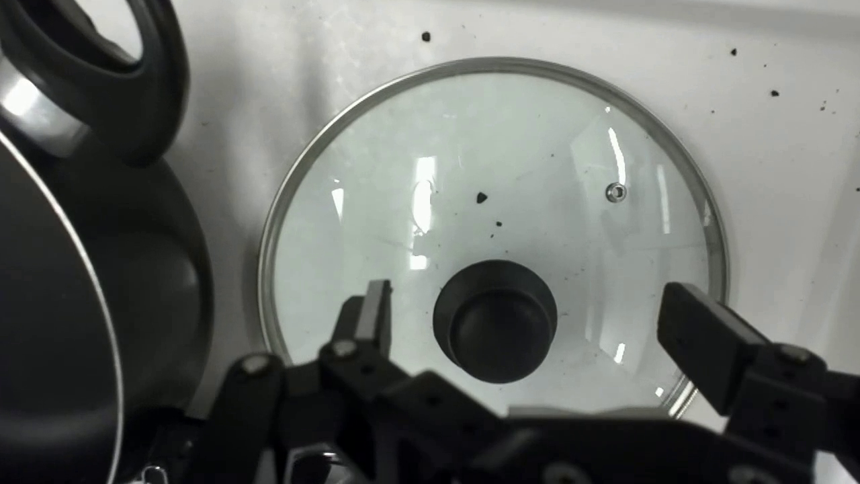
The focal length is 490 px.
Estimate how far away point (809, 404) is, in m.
0.09
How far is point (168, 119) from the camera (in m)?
0.19
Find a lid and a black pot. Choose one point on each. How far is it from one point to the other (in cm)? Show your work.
Lid: at (497, 187), depth ~ 25.5 cm
Black pot: at (105, 276), depth ~ 18.6 cm
Offset across the image ~ 16.2 cm
Depth offset = 25.5 - 18.6 = 6.9 cm
Straight-line distance = sqrt(offset across the image**2 + depth offset**2) = sqrt(16.2**2 + 6.9**2) = 17.6 cm
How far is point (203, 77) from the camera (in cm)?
24.8
